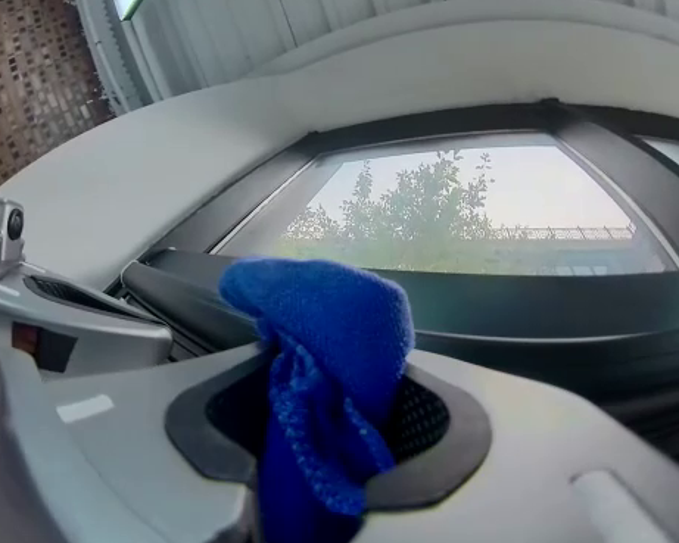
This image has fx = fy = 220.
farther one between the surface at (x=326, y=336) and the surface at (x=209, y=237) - The surface at (x=209, y=237).
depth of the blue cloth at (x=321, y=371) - 7.7cm.
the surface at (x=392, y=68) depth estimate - 57.3cm.
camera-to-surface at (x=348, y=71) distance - 62.1cm.
